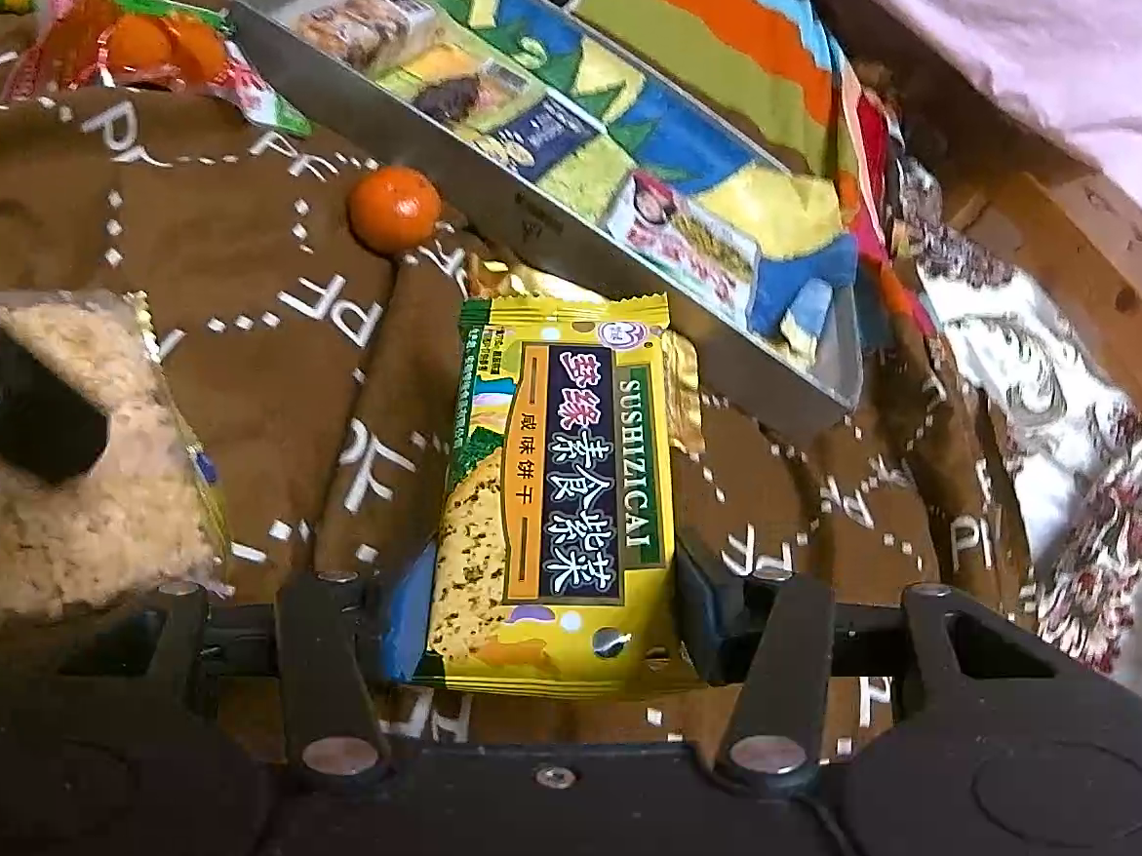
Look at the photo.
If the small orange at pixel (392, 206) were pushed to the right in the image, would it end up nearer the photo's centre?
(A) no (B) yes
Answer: B
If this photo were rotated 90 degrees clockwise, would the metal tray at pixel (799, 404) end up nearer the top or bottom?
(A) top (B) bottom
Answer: B
